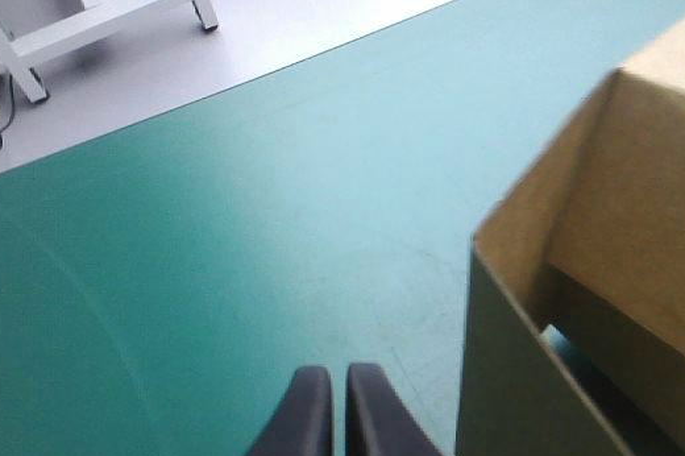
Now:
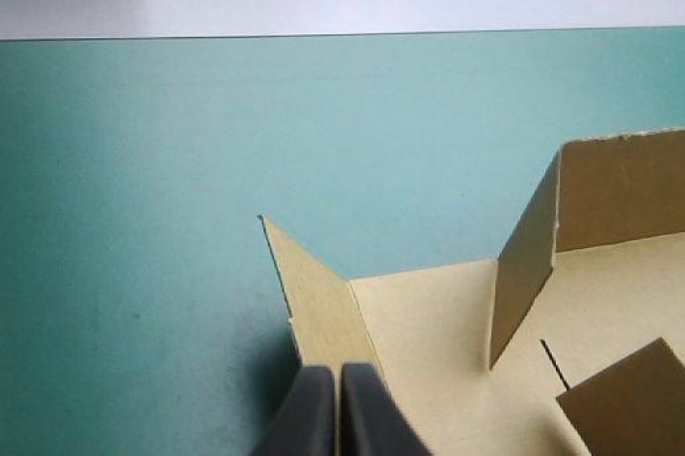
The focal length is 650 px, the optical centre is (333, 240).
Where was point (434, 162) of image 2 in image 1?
[459, 128]
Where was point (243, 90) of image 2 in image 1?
[286, 116]
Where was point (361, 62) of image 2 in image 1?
[382, 59]
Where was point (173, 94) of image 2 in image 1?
[232, 137]
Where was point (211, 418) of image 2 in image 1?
hidden
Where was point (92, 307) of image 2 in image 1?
[205, 319]
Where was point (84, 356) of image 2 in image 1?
[207, 356]
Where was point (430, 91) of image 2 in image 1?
[447, 65]
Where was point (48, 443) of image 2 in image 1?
[194, 423]
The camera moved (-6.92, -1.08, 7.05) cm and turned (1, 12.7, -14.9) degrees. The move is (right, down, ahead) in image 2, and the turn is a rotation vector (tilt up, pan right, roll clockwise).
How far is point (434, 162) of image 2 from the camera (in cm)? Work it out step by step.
Same point in image 1: (459, 128)
Lens distortion: small
With the camera's turn undone = (459, 128) rotated by (-1, -12.7, 14.9) degrees = (337, 159)
Disparity in x = 337 - 434 = -97 px
Pixels from centre = 337 - 333 = 4 px
Depth = (focal length * move right - pixels from centre * move ahead) / disparity = (650 * (-6.92) - 4 * 7.05) / (-97) = (-4498 - 28.2) / (-97) = -4526.2 / (-97) = 46.7 cm
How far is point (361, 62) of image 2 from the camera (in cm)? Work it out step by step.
Same point in image 1: (382, 59)
Lens distortion: small
With the camera's turn undone = (382, 59) rotated by (-1, -12.7, 14.9) degrees = (282, 71)
Disparity in x = 282 - 361 = -79 px
Pixels from centre = 282 - 333 = -51 px
Depth = (focal length * move right - pixels from centre * move ahead) / disparity = (650 * (-6.92) - (-51) * 7.05) / (-79) = (-4498 - (-359.55)) / (-79) = -4138.45 / (-79) = 52.4 cm
